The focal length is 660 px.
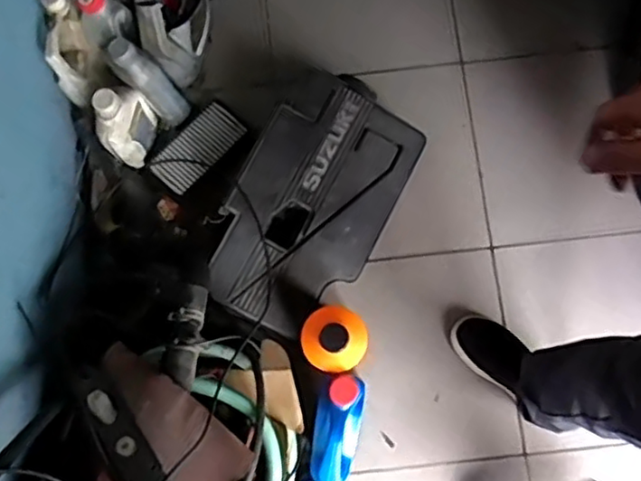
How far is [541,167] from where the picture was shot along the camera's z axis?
4.496 ft

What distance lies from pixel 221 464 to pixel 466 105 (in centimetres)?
87.8

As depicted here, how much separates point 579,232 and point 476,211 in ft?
0.711

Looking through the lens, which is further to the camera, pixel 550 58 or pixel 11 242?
pixel 550 58

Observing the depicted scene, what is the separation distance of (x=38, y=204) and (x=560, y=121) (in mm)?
1037

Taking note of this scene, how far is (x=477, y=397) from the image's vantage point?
1277mm

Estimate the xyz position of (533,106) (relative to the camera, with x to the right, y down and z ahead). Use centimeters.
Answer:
(45.7, -28.8, 140.3)

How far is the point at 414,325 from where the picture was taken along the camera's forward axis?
129.3 centimetres

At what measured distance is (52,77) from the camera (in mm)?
1200

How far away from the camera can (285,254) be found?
121.1 centimetres

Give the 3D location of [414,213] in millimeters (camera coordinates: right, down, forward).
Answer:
(190, -54, 1326)

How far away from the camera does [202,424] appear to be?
94.4 centimetres

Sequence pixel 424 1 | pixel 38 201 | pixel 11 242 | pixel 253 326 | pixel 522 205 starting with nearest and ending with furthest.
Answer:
pixel 11 242
pixel 38 201
pixel 253 326
pixel 522 205
pixel 424 1

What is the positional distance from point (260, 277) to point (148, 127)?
38.3 cm

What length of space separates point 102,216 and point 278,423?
0.532 m

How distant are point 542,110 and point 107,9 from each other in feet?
2.928

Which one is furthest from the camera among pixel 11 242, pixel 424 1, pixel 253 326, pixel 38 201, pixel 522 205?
pixel 424 1

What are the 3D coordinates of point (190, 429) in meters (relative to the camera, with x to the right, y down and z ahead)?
(-0.187, 0.273, 0.944)

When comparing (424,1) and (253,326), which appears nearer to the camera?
(253,326)

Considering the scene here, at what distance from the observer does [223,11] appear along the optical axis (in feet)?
4.564

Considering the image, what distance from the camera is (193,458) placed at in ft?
3.006

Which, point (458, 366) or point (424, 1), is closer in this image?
point (458, 366)

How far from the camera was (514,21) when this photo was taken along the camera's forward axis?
2.193 meters
